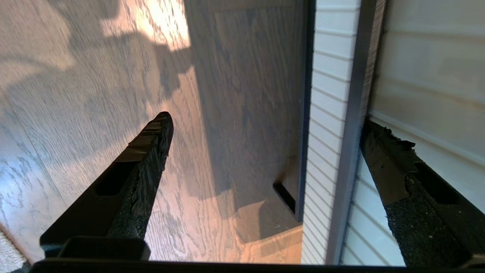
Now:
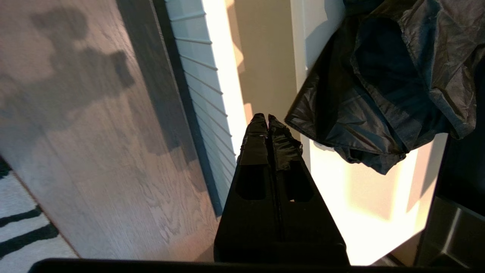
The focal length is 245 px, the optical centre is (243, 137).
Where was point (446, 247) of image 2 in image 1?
out of view
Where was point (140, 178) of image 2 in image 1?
[172, 227]
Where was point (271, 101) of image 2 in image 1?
out of view
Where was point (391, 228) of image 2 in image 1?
out of view
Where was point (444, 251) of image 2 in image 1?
out of view
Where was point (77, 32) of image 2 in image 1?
[110, 16]
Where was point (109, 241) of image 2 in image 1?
out of view
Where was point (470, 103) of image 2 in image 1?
out of view
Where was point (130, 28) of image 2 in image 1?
[193, 17]
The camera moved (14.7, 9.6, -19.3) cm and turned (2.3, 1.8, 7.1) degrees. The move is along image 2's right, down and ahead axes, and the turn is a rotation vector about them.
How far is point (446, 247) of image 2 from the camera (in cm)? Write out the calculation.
Same point in image 1: out of view, so can't triangulate
Estimated depth ≈ 66.3 cm
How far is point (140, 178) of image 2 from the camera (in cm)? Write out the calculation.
Same point in image 1: (172, 227)
Lens distortion: small
Corrected for the turn = (172, 227) rotated by (-2.3, -1.8, -7.1) degrees = (175, 248)
Shift in y = 248 − 178 = 70 px
Pixels from centre = 248 − 137 = 111 px
Depth = (focal length × move down − pixels from centre × move ahead) ÷ shift = (245 × 9.6 − 111 × (-19.3)) ÷ 70 = (2352 − (-2142.3)) ÷ 70 = 4494.3 ÷ 70 = 64.2 cm
